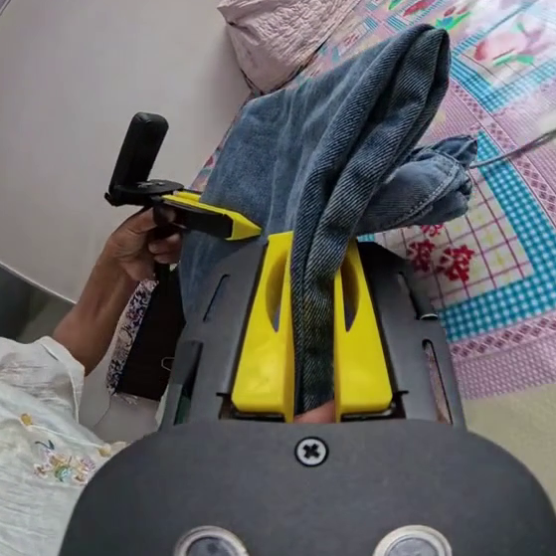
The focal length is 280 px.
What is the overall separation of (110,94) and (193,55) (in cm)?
61.9

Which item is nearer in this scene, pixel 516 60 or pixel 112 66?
pixel 516 60

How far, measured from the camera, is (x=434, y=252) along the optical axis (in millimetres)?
317

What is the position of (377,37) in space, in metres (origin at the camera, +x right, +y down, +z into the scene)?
(0.306, -0.790, 0.669)

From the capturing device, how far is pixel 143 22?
49.91 inches

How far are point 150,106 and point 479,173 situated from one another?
1.995 meters

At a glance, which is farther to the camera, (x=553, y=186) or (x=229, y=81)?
(x=229, y=81)

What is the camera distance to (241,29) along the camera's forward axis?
1.229 meters

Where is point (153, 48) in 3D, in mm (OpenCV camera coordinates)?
(-895, -1465, 1391)

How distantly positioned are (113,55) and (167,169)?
901 mm

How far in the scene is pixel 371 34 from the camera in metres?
0.718

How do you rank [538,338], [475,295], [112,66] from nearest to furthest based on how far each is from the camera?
1. [538,338]
2. [475,295]
3. [112,66]

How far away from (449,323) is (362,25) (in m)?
1.249

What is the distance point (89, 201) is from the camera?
174.0 centimetres

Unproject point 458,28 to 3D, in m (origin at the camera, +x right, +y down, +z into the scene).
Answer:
(0.376, -0.536, 0.366)

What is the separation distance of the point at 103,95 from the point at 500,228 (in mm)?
2180

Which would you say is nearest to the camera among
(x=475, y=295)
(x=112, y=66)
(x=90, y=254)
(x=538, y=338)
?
(x=538, y=338)

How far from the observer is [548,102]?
20.1 cm

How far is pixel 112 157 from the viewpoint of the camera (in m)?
1.666

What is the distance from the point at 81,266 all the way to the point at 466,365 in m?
2.412

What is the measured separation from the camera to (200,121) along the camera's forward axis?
176.5 centimetres

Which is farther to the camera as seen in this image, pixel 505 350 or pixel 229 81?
pixel 229 81

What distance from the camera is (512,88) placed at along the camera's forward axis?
25.0cm
